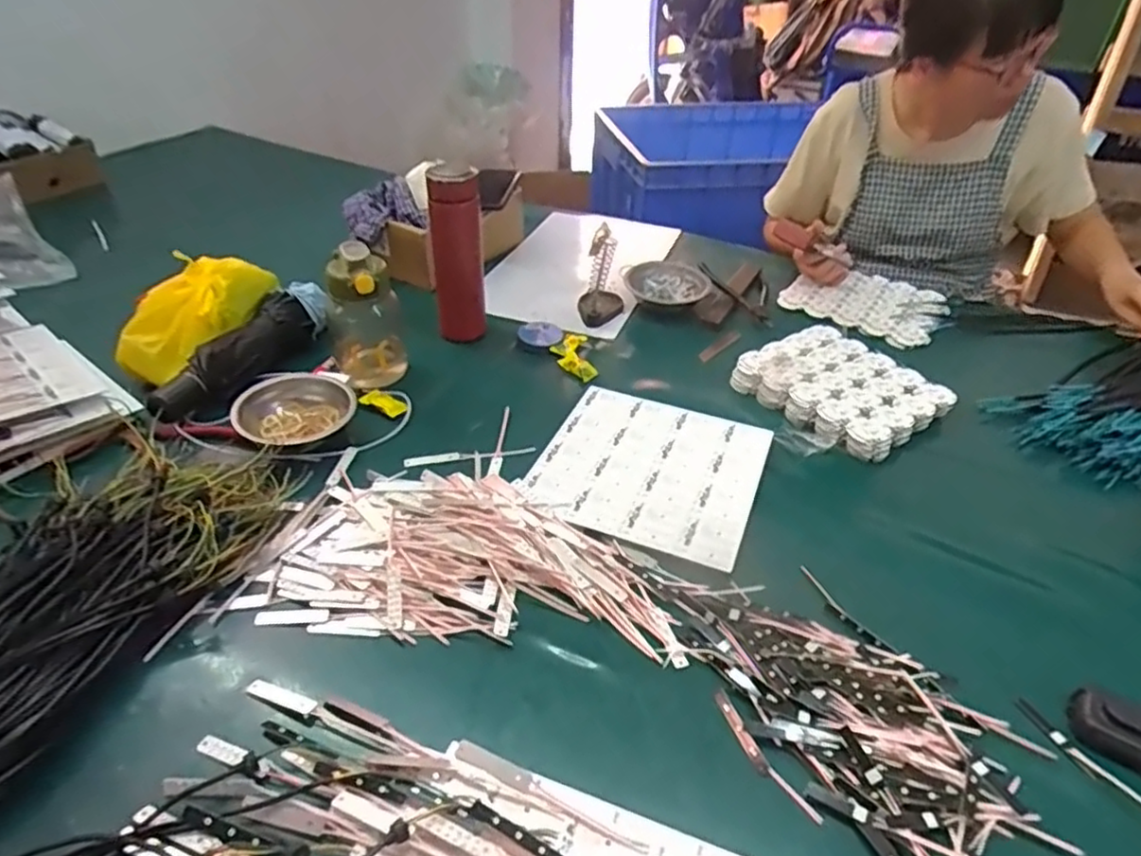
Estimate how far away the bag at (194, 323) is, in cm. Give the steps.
Endpoints: (239, 258), (126, 374)
Actual size ~ 21.0 cm
Size in pixels = sqrt((239 - 126)**2 + (374 - 258)**2) = 162 px
Focal length ~ 680 px
Depth = focal length * actual size / size in pixels = 680 * 21.0 / 162 = 88.1 cm
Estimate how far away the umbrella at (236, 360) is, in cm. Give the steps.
Endpoints: (158, 419), (325, 294)
Actual size ~ 26.1 cm
Size in pixels = sqrt((325 - 158)**2 + (419 - 294)**2) = 209 px
Depth = focal length * actual size / size in pixels = 680 * 26.1 / 209 = 84.9 cm
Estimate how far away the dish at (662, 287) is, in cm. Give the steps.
Endpoints: (624, 282), (711, 287)
Actual size ~ 13.5 cm
Size in pixels = sqrt((711 - 624)**2 + (287 - 282)**2) = 87 px
Depth = focal length * actual size / size in pixels = 680 * 13.5 / 87 = 105.5 cm
